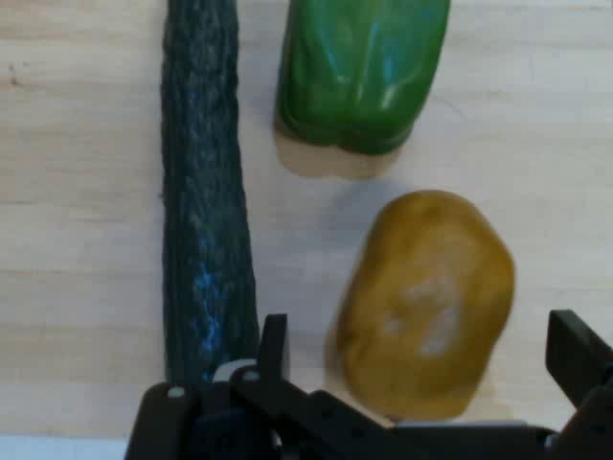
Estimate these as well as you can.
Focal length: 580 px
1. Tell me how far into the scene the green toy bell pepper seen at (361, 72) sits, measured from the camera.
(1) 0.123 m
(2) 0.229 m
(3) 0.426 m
2
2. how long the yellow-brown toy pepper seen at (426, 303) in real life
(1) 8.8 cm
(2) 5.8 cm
1
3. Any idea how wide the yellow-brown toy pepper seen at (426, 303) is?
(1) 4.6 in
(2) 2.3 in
2
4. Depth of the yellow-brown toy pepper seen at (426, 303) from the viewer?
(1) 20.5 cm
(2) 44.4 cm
1
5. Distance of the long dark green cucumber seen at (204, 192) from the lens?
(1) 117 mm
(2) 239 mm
2
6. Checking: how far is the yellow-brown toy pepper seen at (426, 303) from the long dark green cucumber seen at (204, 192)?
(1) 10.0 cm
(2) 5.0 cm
1
